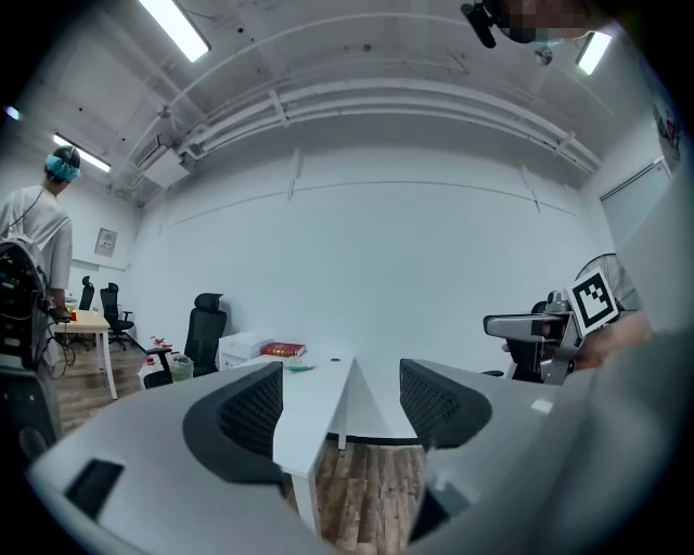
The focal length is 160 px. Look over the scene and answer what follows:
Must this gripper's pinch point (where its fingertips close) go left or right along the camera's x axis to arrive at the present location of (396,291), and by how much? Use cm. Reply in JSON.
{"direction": "right", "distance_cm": 34.3}

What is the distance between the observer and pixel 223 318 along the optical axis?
3.769 feet

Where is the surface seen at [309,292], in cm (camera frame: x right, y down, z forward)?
(-28.9, 9.3, 124.2)

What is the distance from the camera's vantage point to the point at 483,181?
1144 mm

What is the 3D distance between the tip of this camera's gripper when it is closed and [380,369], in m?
1.164

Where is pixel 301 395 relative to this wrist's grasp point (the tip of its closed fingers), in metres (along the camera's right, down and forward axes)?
(-0.192, 0.417, 0.470)

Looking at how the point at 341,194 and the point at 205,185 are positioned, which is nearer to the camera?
the point at 341,194

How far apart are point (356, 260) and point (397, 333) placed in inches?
23.90

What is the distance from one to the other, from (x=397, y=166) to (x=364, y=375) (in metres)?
1.771

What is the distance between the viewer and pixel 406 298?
44.45 inches

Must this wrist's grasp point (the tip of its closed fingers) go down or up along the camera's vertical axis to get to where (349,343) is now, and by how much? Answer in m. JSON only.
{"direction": "down", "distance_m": 0.404}

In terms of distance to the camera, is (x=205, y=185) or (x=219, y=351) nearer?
(x=219, y=351)

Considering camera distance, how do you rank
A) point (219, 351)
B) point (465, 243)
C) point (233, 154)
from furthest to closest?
1. point (233, 154)
2. point (465, 243)
3. point (219, 351)

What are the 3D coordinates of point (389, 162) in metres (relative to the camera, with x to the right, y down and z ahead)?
(0.393, -1.093, 1.305)

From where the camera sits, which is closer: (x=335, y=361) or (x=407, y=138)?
(x=335, y=361)

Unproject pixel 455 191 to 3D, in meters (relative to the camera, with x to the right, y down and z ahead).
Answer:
(0.943, -0.772, 1.174)

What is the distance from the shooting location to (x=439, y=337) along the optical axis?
1.055m

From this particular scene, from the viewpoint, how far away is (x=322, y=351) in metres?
1.165

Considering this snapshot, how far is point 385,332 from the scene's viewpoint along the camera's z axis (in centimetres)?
112.0

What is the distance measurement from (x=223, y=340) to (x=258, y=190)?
1.473 m

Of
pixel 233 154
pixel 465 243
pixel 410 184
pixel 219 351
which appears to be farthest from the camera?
pixel 233 154

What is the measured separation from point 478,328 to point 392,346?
67.9 centimetres

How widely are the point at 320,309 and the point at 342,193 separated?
98.7cm

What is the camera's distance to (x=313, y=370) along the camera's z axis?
0.844 metres

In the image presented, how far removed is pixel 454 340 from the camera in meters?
1.033

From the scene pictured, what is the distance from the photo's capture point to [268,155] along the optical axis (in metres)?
1.553

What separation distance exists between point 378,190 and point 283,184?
929 millimetres
